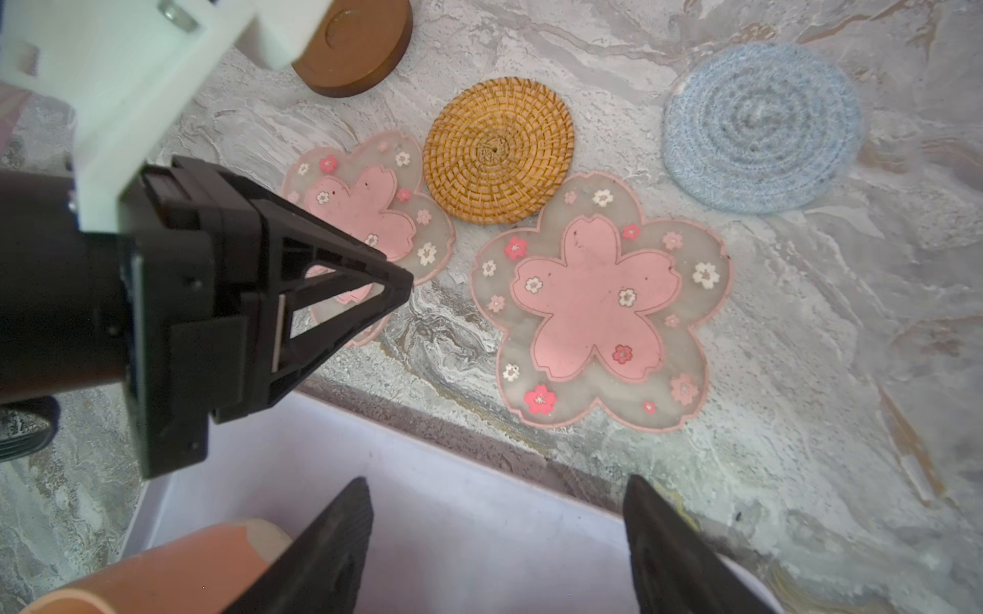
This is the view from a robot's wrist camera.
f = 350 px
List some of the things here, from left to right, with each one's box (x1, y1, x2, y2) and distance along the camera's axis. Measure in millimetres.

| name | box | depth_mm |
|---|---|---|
| orange cup | [22, 519, 291, 614] | 167 |
| pink flower coaster | [282, 131, 455, 345] | 260 |
| brown wooden coaster | [293, 0, 413, 98] | 283 |
| woven rattan coaster | [423, 77, 574, 224] | 240 |
| pink flower coaster | [472, 172, 732, 432] | 211 |
| blue woven coaster | [663, 43, 861, 213] | 213 |

